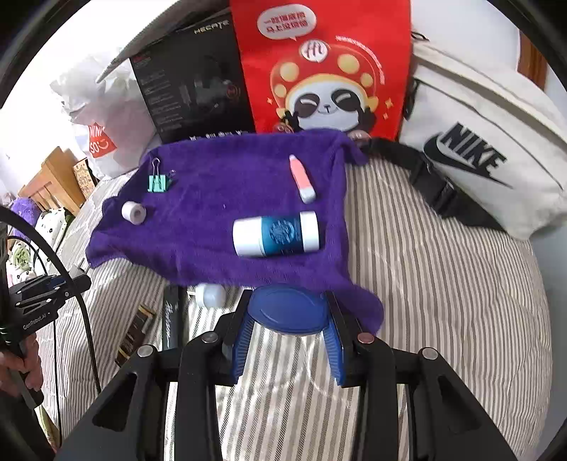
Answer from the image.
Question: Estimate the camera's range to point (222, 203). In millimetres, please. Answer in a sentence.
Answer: The z-distance from the camera to point (222, 203) is 261 mm.

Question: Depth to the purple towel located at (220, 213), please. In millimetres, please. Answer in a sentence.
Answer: The distance from the camera to the purple towel located at (220, 213) is 252 mm.

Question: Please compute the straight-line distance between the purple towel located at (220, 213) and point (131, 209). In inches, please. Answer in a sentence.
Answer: The distance separating the purple towel located at (220, 213) and point (131, 209) is roughly 5.4 in.

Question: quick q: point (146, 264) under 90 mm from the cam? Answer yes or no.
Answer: no

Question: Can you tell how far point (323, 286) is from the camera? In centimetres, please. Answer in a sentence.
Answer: Point (323, 286) appears at a camera distance of 15.8 cm.

